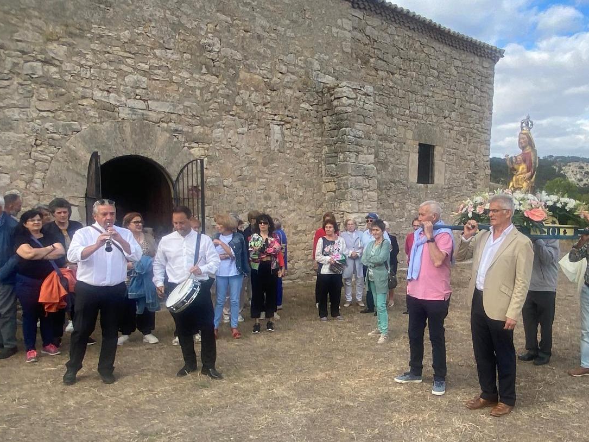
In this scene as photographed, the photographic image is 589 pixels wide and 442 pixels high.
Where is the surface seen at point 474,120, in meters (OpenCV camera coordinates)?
(5.37, -3.00, 13.17)

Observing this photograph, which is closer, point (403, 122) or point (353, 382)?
point (353, 382)

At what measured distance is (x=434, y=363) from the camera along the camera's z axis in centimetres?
421

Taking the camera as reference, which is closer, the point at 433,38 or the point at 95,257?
the point at 95,257

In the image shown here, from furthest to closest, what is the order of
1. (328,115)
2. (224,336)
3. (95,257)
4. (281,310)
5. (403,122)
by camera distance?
(403,122) > (328,115) > (281,310) > (224,336) > (95,257)

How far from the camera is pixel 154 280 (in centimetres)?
466

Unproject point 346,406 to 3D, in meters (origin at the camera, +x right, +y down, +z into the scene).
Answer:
(0.46, 1.63, 3.96)

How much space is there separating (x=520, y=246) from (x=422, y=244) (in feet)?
3.19

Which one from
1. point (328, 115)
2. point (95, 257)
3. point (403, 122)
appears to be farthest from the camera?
point (403, 122)

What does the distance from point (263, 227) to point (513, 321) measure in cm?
371

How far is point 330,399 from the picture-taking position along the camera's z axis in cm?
412

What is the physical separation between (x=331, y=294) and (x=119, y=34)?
5.23 metres

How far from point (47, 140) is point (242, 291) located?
362cm

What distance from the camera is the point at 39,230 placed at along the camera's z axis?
16.6ft

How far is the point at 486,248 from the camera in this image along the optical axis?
3.84m

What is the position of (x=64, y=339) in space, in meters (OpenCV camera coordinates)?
(-2.92, 1.51, 5.97)

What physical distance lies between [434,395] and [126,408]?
8.97 feet

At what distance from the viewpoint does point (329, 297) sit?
7789mm

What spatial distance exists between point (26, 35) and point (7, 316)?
3923mm

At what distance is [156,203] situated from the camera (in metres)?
9.07

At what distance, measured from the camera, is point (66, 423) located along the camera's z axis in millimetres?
3724

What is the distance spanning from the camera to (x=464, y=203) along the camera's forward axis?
455 centimetres

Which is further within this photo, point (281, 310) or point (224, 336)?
point (281, 310)
